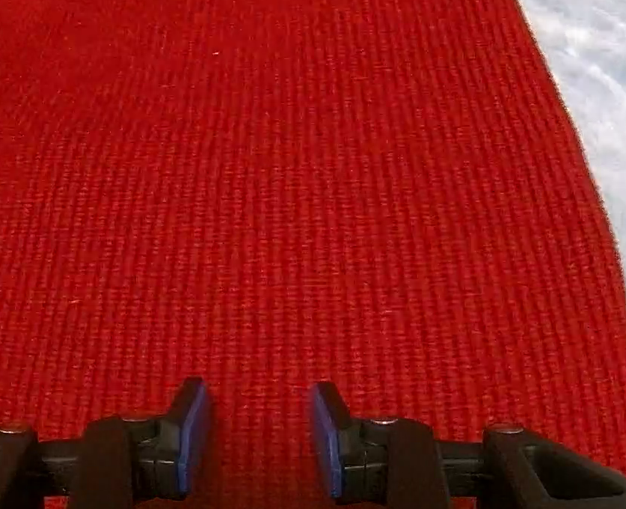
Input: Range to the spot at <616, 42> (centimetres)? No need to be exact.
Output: Looks like 26 cm.
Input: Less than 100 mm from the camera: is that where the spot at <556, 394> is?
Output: No
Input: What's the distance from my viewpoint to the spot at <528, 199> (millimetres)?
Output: I'd say 200 mm.
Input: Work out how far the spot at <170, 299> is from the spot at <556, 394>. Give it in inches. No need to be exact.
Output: Around 5 in.
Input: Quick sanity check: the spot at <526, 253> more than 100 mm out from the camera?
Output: Yes
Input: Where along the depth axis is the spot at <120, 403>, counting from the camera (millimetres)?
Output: Approximately 172 mm.
